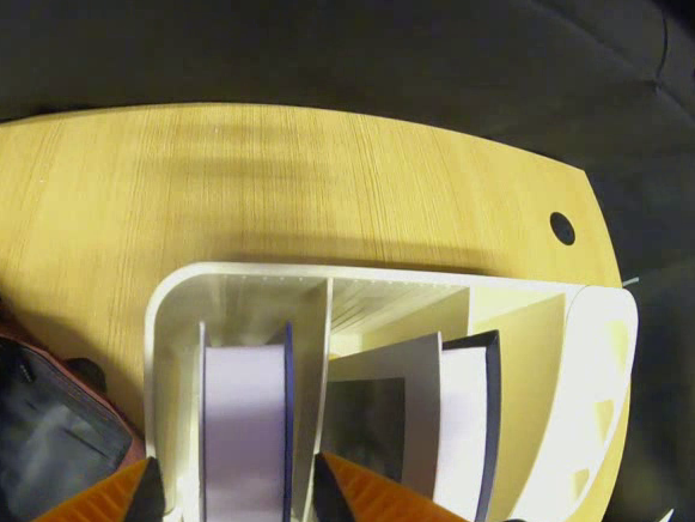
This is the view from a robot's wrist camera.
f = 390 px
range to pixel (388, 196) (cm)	44.8
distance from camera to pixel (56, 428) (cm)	20.8
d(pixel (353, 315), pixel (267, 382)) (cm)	15.6
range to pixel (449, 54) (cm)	31.4
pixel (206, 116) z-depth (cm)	41.7
